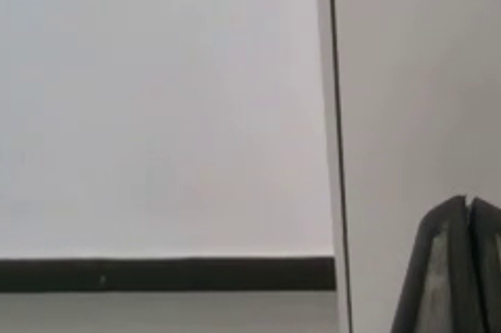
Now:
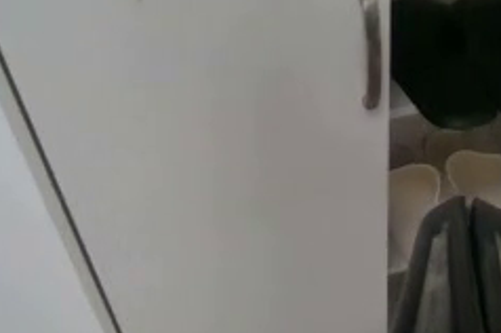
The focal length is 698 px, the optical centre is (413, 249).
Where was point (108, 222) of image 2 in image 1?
[381, 73]
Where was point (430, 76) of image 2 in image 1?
out of view
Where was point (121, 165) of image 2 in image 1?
[410, 16]
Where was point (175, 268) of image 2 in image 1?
[423, 139]
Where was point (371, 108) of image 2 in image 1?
out of view
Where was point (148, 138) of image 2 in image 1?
out of view
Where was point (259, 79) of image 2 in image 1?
out of view
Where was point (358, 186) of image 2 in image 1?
out of view
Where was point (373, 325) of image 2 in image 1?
out of view
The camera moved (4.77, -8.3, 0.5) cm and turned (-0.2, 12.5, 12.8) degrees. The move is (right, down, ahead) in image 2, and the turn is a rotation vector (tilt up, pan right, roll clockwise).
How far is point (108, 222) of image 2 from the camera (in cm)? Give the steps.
In image 1: (381, 73)
Lens distortion: small
Without the rotation = (381, 73) rotated by (0.2, -12.5, -12.8) degrees = (185, 93)
Disparity in y = 93 - 222 = -129 px
Pixels from centre = 93 - 249 = -156 px
Depth = (focal length * move down - pixels from centre * move ahead) / disparity = (698 * (-8.3) - (-156) * 0.5) / (-129) = (-5793.4 - (-78)) / (-129) = -5715.4 / (-129) = 44.3 cm
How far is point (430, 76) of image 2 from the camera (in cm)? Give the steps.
In image 1: out of view, so can't triangulate
Depth by eye ~ 56.4 cm
